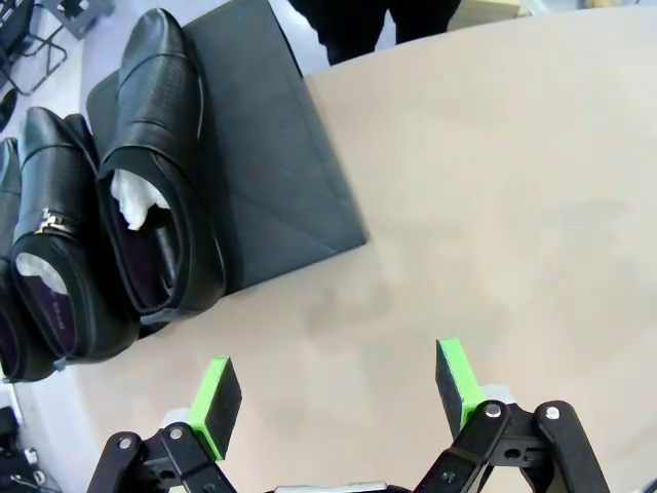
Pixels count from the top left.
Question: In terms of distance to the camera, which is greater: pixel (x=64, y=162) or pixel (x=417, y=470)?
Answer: pixel (x=417, y=470)

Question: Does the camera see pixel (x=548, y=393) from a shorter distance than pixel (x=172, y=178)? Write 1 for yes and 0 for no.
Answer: 0

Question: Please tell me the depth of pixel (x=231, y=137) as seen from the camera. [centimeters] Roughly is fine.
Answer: 30

